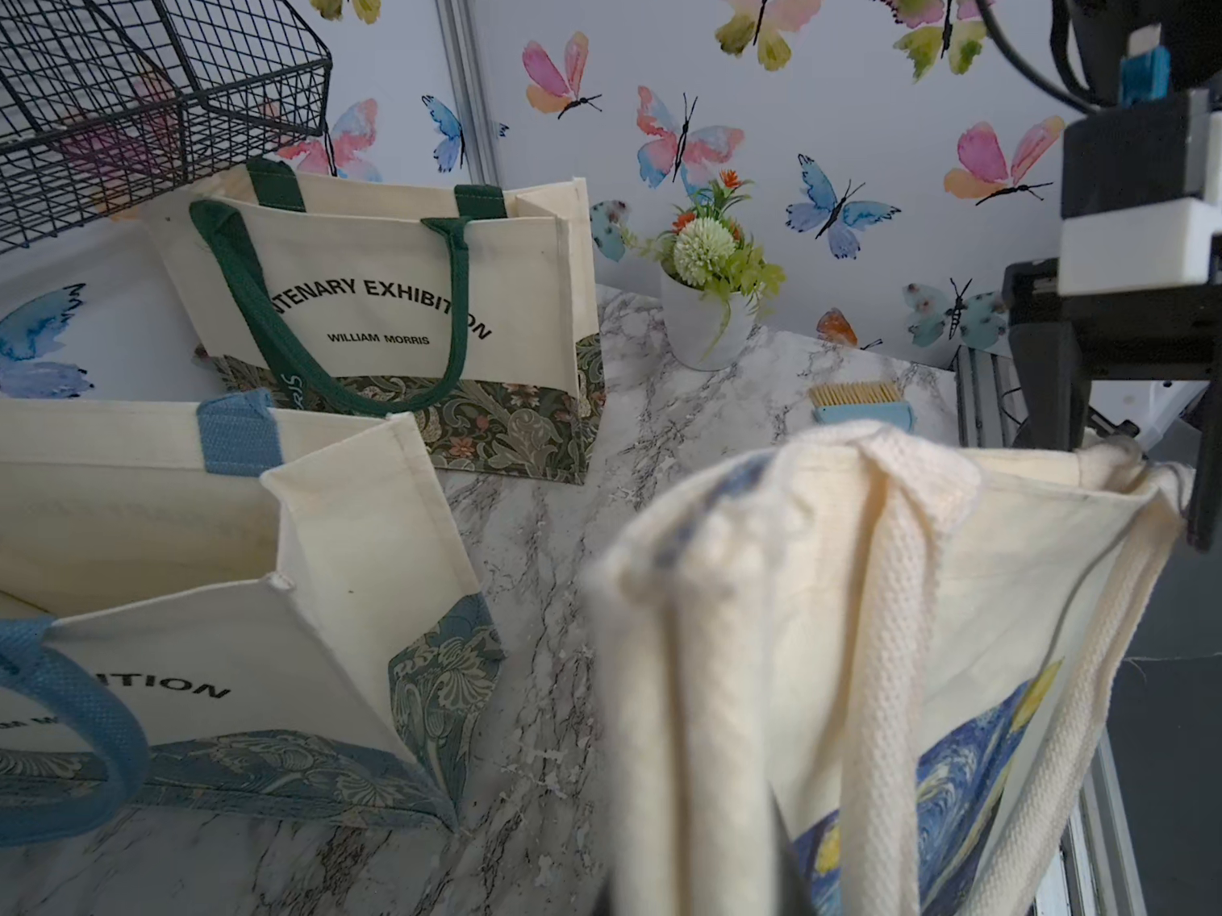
Prompt: Could a parallel gripper set to 7 inches close around the flowerpot near (707,346)?
Response: Yes.

Prompt: Which is the more faraway one, the bag near (369,299) or the flowerpot near (707,346)?
Response: The flowerpot.

